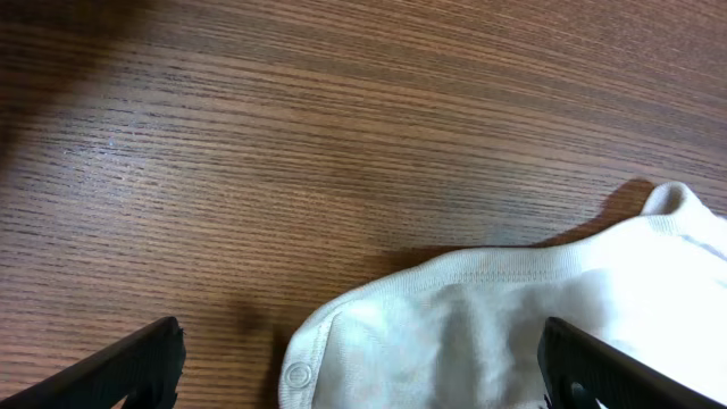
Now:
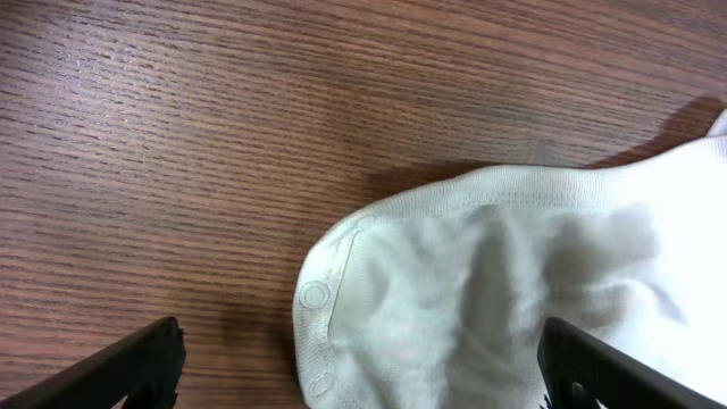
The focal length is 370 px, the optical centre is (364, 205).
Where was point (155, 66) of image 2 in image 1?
[159, 183]
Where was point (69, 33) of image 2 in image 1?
[89, 161]
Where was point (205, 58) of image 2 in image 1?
[201, 174]
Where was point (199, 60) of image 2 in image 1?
[196, 176]
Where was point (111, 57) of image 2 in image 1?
[122, 178]
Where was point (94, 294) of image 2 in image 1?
hidden
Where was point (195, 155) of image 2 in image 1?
[192, 255]
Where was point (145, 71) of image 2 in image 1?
[151, 187]
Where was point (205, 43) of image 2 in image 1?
[201, 162]
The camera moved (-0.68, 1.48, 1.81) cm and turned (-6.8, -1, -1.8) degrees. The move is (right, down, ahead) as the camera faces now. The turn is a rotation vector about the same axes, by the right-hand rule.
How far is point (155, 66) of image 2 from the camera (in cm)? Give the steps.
Match in image 1: (159, 183)
Lens distortion: small
Corrected for the turn = (159, 183) rotated by (6.8, 1, 1.8) degrees = (166, 132)
Disparity in y = 132 - 66 = 66 px
Pixels from centre = 132 - 205 = -73 px
Depth = (focal length · move down - pixels from centre · move ahead) / disparity = (370 · 1.48 - (-73) · 1.81) / 66 = (547.6 - (-132.13)) / 66 = 679.73 / 66 = 10.3 cm
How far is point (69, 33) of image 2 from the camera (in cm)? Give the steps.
Match in image 1: (89, 161)
Lens distortion: small
Corrected for the turn = (89, 161) rotated by (6.8, 1, 1.8) degrees = (95, 108)
Disparity in y = 108 - 33 = 75 px
Pixels from centre = 108 - 205 = -97 px
Depth = (focal length · move down - pixels from centre · move ahead) / disparity = (370 · 1.48 - (-97) · 1.81) / 75 = (547.6 - (-175.57)) / 75 = 723.17 / 75 = 9.6 cm
